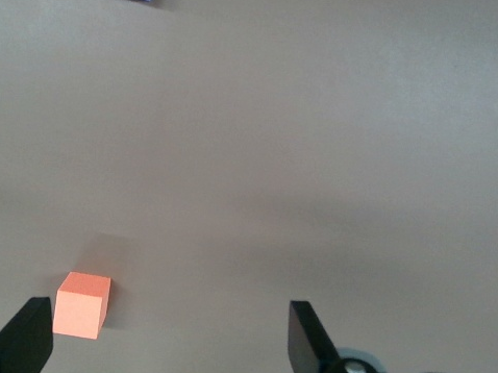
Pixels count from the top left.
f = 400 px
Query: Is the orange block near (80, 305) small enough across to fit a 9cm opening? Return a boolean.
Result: true
